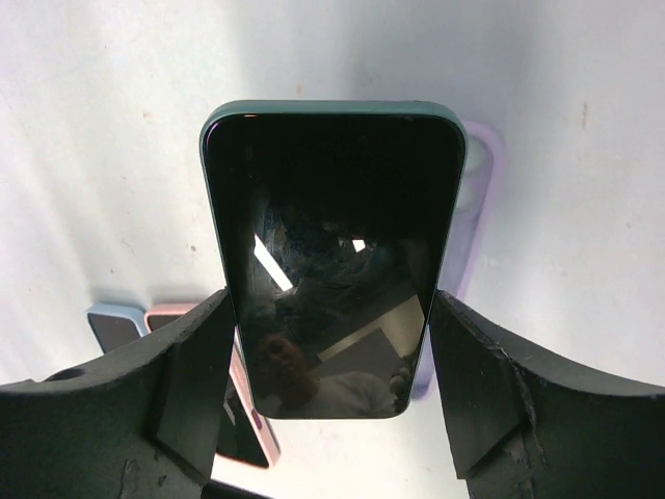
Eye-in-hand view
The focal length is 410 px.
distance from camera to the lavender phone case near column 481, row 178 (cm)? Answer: The camera is 17.2 centimetres from the lavender phone case near column 481, row 178.
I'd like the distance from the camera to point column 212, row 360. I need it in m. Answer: Maybe 0.117 metres.
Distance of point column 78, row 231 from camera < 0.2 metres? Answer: Nope.
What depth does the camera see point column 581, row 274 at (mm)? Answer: Close to 170 millimetres.
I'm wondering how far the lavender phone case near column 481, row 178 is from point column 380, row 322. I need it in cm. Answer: Looks like 7.8 centimetres.
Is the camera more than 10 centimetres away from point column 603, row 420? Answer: Nope.
